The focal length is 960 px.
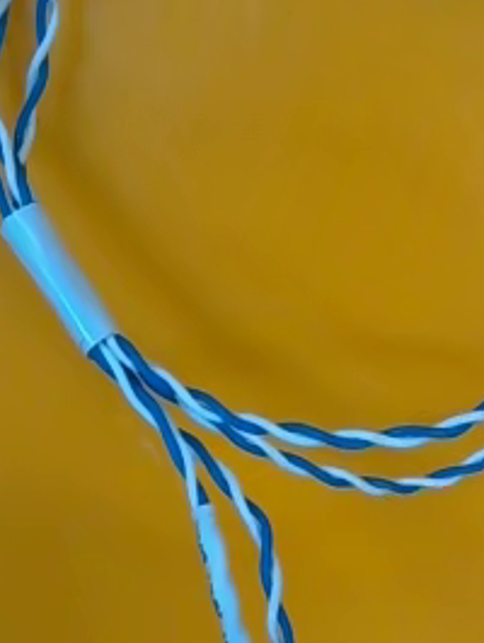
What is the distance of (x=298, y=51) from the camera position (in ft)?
0.420

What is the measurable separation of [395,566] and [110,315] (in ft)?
0.186

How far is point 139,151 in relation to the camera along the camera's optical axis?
133mm

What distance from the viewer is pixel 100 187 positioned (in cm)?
13.5

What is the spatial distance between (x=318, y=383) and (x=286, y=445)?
0.42 inches

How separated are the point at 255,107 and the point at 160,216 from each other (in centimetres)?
2.0

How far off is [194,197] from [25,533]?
0.058m

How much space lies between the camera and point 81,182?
0.135 m

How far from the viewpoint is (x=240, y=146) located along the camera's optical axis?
131 millimetres

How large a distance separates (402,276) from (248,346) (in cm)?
2.4

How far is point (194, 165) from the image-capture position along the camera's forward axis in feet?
0.436

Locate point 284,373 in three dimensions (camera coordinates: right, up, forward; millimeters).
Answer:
(6, -8, 137)

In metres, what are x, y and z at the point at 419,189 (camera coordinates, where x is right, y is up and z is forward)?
(0.024, 0.018, 0.129)

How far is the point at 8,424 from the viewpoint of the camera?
144mm

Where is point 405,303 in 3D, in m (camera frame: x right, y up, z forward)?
(0.023, 0.002, 0.133)

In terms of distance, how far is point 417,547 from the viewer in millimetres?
140

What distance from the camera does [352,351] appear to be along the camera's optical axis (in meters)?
0.135
